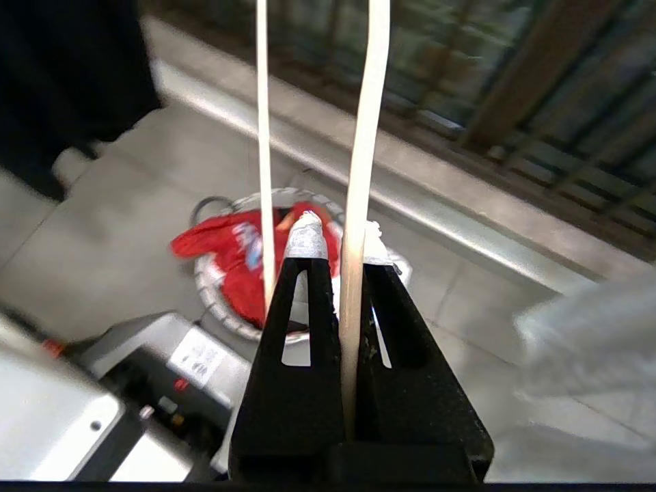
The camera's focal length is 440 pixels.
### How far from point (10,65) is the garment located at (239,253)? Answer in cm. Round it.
Approx. 53 centimetres

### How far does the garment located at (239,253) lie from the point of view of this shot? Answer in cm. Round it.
Approx. 97 centimetres

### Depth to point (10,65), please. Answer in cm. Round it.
Approx. 60 centimetres

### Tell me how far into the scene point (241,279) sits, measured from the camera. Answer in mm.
Approx. 939 millimetres

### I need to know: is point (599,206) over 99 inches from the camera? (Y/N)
N

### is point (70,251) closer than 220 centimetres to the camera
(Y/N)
Y

